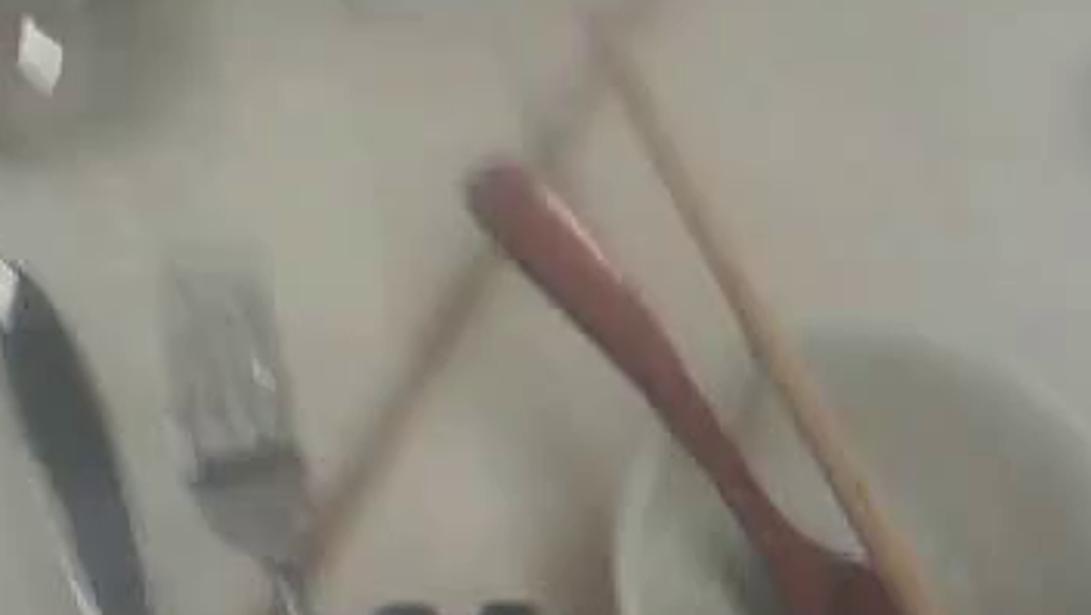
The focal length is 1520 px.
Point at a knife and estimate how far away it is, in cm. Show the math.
Pixel: (57, 406)
Opposite edges: (63, 562), (137, 538)
Apparent size = √((137 − 63)² + (562 − 538)²) = 78 px
Actual size ≈ 1.5 cm
Depth = focal length × actual size / apparent size = 1520 × 1.5 / 78 = 29.2 cm
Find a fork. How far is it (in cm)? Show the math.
Pixel: (230, 369)
Opposite edges: (196, 499), (306, 478)
Apparent size = √((306 − 196)² + (499 − 478)²) = 112 px
Actual size ≈ 2.3 cm
Depth = focal length × actual size / apparent size = 1520 × 2.3 / 112 = 31.2 cm
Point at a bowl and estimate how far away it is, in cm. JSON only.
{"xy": [984, 471], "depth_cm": 36.3}
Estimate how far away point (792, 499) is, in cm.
36.1
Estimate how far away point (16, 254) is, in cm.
32.4
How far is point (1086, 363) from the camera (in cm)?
40.9
